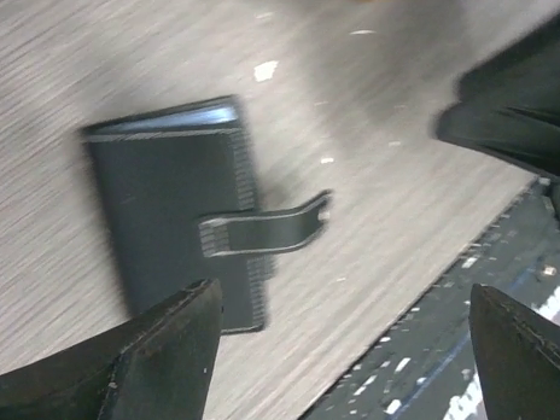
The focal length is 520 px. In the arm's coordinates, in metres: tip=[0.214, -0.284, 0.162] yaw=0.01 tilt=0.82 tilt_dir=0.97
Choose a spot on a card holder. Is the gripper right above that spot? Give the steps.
Card holder: pixel (193, 231)
Spot straight below the gripper: (217, 219)
Offset right in the picture ≈ -0.009 m
Offset up in the picture ≈ -0.006 m
Picture right, in the arm's axes = (cos(yaw), sin(yaw)) = (cos(0.01), sin(0.01)) = (1.000, 0.010)
Picture up, in the arm's axes = (-sin(yaw), cos(yaw)) = (-0.010, 1.000)
Move = offset right × picture right + offset up × picture up = -0.009 × (1.000, 0.010) + (-0.006) × (-0.010, 1.000) = (-0.009, -0.006) m
Target = tip + move = (0.214, -0.284) + (-0.009, -0.006) = (0.205, -0.290) m
Distance to move = √((-0.009)² + (-0.006)²) = 0.011 m
Lined up (within 0.02 m)? 0.011 < 0.02, so yes
